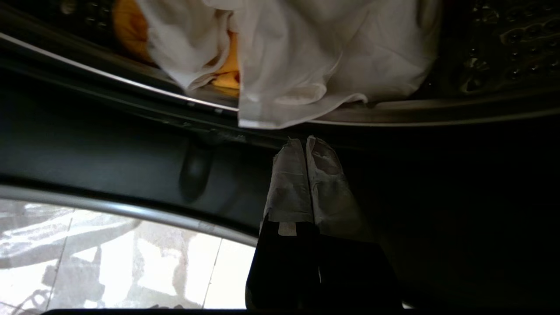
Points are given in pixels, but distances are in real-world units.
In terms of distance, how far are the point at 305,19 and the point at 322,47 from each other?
2.2 cm

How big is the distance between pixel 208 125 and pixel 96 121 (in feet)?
0.292

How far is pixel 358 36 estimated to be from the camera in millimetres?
198

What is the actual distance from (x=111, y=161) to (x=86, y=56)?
0.293ft

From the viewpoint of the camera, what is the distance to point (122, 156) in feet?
0.776

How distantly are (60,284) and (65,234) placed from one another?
11.2cm

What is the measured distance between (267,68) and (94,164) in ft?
0.534

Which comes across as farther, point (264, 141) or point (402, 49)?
point (264, 141)

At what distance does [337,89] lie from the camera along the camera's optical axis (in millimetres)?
212

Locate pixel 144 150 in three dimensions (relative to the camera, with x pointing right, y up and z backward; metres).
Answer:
(-0.115, 0.006, -0.240)

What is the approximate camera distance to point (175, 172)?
0.244m

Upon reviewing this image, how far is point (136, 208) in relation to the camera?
0.805 feet

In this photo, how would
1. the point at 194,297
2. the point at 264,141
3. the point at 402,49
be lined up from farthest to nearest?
the point at 194,297 > the point at 264,141 > the point at 402,49

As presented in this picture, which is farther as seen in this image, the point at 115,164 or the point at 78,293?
the point at 78,293

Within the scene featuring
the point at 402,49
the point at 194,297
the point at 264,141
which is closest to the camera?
the point at 402,49

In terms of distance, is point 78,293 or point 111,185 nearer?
point 111,185

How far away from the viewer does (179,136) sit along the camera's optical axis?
0.243 metres

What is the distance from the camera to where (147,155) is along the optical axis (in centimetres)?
24.1

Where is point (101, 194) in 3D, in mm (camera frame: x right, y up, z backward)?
(-151, -31, -239)

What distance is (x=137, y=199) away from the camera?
24.4cm

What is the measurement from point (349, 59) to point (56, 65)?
8.89 inches

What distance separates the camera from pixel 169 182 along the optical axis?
9.65 inches

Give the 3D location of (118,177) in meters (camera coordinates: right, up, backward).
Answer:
(-0.135, -0.017, -0.239)
